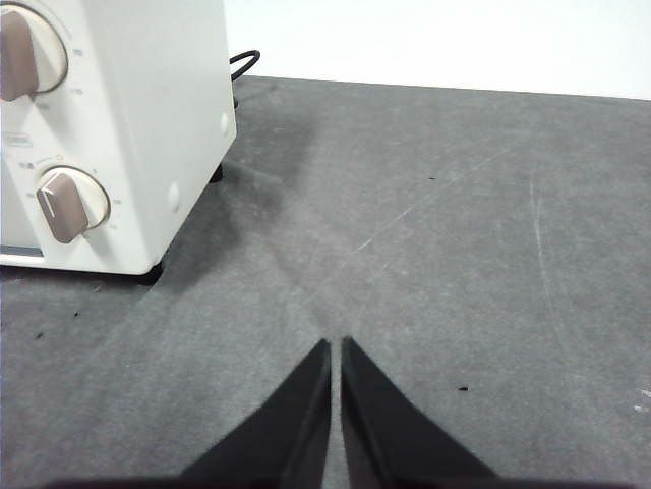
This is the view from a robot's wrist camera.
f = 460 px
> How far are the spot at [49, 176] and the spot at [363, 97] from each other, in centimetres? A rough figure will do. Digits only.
46
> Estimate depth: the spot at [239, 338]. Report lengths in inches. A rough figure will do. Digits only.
11
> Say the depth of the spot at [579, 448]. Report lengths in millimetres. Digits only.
222
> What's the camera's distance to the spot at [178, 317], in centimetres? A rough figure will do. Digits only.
28
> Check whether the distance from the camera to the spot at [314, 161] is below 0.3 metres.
no
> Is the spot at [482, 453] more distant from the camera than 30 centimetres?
no
